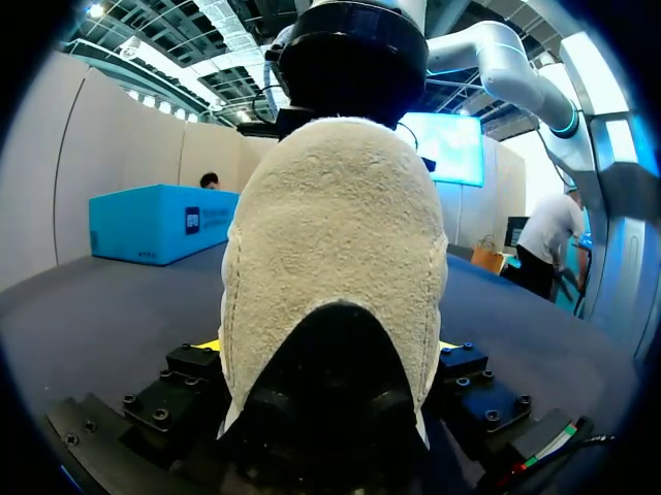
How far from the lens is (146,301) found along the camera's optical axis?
175 millimetres

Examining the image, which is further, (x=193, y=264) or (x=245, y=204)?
(x=193, y=264)

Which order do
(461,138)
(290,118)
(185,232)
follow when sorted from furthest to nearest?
(461,138) → (185,232) → (290,118)

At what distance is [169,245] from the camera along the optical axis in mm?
313

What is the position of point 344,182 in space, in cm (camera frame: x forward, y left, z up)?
(5.7, -0.4, 1.9)

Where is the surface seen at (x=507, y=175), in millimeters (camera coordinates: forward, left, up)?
(1846, -2143, 918)

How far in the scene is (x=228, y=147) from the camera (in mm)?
2224

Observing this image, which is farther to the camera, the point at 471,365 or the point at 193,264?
the point at 193,264

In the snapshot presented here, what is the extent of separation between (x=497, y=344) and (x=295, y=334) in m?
0.191

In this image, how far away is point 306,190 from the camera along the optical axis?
0.057 metres

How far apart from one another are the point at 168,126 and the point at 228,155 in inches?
34.49

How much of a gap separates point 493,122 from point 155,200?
539.0 centimetres

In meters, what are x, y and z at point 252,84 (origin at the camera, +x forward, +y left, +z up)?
(3.616, 1.721, 3.795)

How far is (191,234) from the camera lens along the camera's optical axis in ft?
1.262

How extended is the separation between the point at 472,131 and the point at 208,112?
229.65 inches

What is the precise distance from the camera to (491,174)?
1815 millimetres

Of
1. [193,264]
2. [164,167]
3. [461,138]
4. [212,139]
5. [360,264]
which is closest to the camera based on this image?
[360,264]

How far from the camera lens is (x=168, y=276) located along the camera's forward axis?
0.840 ft

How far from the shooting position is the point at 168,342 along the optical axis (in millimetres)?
124

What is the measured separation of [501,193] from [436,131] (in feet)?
3.860

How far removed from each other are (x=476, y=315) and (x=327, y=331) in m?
0.230

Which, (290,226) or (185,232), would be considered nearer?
(290,226)

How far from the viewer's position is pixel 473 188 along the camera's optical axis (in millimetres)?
1818
